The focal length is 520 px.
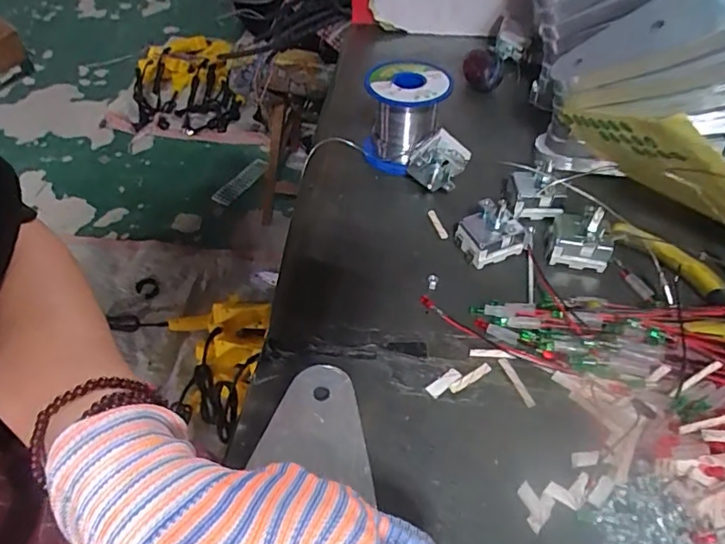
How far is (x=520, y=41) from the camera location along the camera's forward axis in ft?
1.724

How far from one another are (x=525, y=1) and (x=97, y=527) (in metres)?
0.513

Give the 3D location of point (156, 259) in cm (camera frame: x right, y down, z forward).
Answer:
(-54.4, -3.3, 137.2)

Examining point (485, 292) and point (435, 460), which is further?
point (485, 292)

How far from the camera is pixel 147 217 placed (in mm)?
1526

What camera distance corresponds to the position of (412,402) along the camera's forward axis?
0.282 meters

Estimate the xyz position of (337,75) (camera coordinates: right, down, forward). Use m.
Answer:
(-0.026, -0.210, 0.555)

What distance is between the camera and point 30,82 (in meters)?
2.120

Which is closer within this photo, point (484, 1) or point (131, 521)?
point (131, 521)

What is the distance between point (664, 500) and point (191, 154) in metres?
1.757

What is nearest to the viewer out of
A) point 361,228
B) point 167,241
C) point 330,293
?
point 330,293

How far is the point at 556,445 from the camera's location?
267 mm

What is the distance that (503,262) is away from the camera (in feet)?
1.163

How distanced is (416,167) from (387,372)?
16.2 cm

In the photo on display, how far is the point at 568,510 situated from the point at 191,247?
4.314 ft

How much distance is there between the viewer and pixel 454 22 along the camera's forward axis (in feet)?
2.361

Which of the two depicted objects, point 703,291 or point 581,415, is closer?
point 581,415

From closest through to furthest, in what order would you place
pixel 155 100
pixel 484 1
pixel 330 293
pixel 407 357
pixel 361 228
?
pixel 407 357 → pixel 330 293 → pixel 361 228 → pixel 484 1 → pixel 155 100

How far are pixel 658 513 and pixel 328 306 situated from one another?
0.666 ft

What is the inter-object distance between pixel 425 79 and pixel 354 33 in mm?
274

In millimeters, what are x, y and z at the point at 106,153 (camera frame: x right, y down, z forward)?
(-865, -401, 1755)

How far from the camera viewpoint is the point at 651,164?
1.072 feet

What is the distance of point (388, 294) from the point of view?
1.102ft
